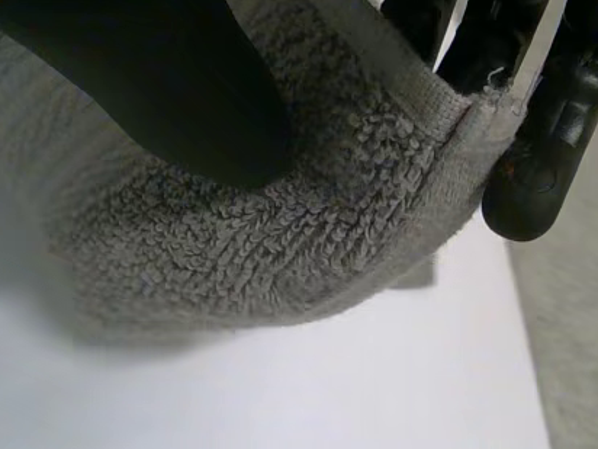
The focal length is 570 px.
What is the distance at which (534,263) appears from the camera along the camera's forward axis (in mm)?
564

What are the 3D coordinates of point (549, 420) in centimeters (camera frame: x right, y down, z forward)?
(25.7, 20.1, 56.5)

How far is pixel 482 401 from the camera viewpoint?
46.7cm

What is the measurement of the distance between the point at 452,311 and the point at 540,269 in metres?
0.166

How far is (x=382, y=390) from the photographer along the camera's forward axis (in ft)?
1.190

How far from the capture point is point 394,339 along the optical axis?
0.381m

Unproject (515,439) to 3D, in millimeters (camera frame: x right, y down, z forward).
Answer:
(198, 197, 506)

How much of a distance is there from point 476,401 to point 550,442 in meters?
0.173

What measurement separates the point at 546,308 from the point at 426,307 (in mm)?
211

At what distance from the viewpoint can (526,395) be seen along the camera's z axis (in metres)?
0.542

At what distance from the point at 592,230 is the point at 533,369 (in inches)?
6.11

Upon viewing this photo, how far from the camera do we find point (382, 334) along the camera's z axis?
37.3 centimetres

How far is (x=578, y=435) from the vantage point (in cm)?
55.0

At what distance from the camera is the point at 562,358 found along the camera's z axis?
55.4 cm

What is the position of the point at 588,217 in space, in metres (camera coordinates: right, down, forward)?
(0.280, -0.007, 0.531)

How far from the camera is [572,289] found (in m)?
0.544
